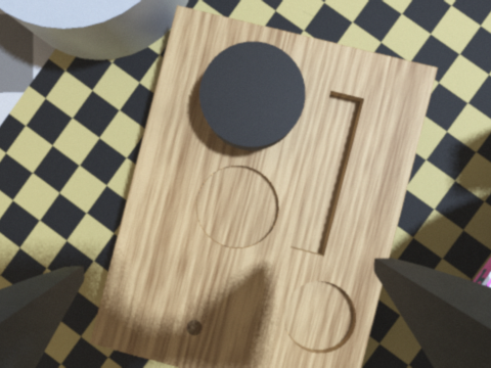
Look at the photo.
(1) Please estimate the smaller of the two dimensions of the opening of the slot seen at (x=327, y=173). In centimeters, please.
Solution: 2 centimetres
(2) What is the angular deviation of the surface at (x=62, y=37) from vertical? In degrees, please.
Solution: 0°
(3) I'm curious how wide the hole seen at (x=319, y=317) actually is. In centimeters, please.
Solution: 4 centimetres
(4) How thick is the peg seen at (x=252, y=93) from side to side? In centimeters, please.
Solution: 5 centimetres
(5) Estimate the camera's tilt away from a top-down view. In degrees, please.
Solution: 1°
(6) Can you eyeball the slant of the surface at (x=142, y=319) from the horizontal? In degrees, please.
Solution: 0°
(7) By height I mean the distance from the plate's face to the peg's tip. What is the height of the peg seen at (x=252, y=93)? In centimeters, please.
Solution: 2 centimetres
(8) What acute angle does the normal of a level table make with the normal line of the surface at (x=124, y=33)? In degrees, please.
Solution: 90°
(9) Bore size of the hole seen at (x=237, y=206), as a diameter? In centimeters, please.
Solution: 4 centimetres
